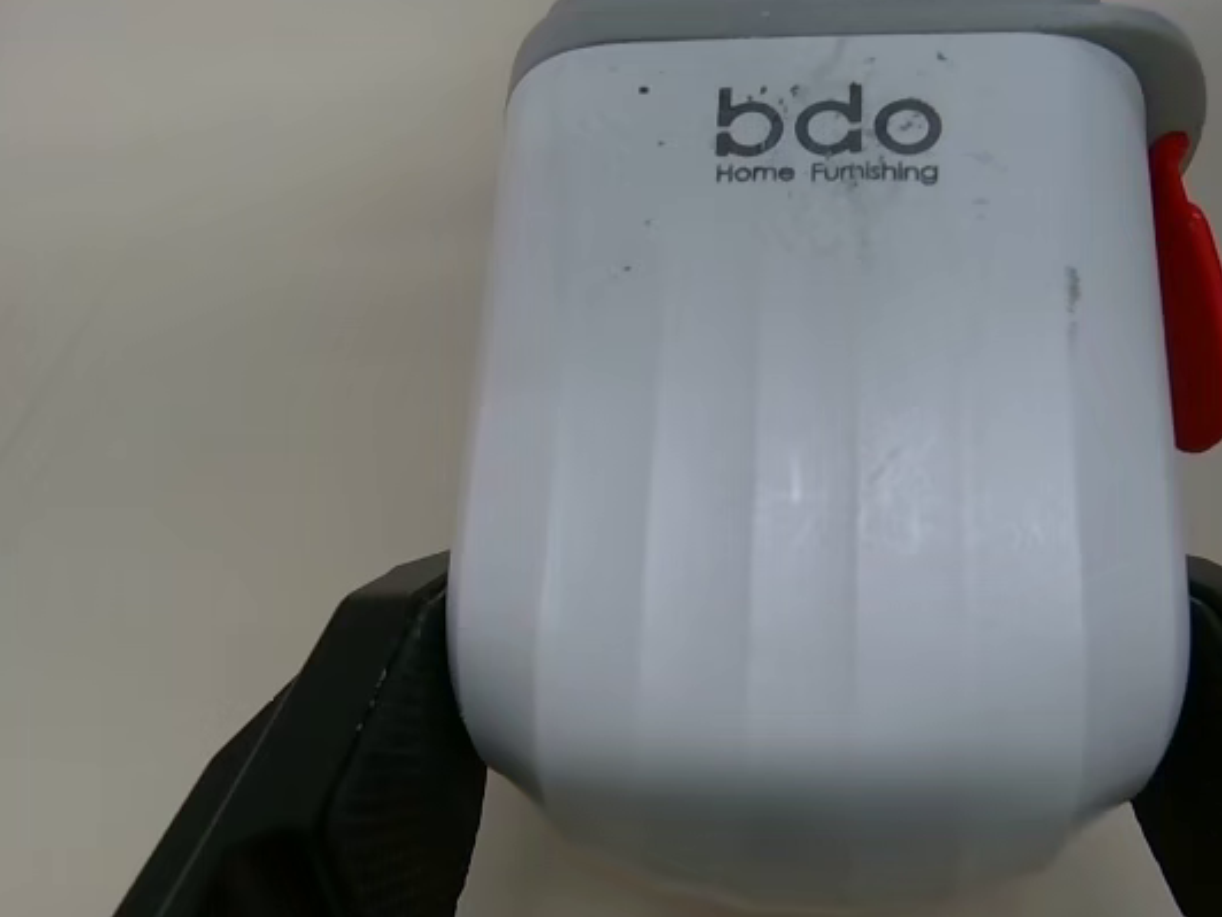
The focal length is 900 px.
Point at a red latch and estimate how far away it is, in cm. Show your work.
Pixel: (1195, 302)
Endpoints: (1185, 137), (1214, 444)
Apparent span = sqrt((1214 - 1185)^2 + (444 - 137)^2) = 308 px
Real span: about 2.9 cm
Depth = focal length * real span / apparent span = 900 * 2.9 / 308 = 8.5 cm
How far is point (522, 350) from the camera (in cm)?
7.3
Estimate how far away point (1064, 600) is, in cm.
6.5
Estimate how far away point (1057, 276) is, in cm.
7.1
